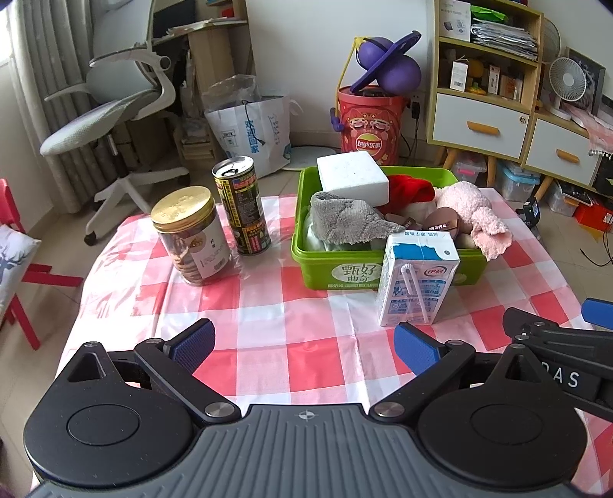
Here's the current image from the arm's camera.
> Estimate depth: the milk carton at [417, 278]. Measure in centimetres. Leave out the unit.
24.5
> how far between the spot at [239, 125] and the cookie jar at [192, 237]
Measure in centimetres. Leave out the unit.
87.6
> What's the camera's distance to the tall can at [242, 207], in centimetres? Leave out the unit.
34.8
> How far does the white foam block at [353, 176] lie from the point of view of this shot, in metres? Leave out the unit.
0.305
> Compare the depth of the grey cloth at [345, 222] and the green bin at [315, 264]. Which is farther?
green bin
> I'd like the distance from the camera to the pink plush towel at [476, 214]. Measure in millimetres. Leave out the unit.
268
